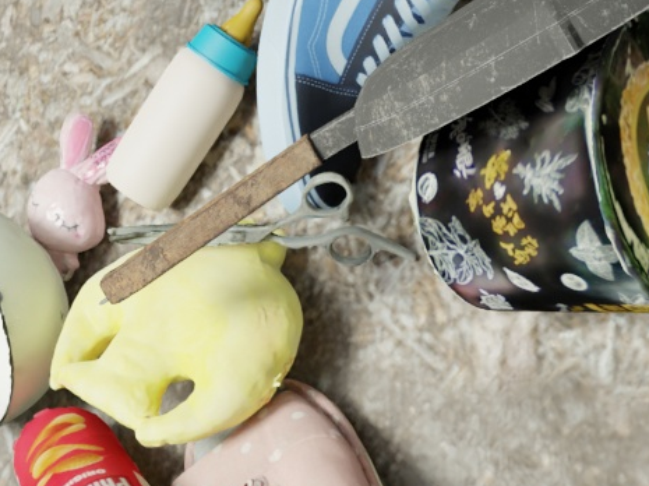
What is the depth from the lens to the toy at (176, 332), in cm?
74.3
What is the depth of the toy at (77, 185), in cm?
86.1
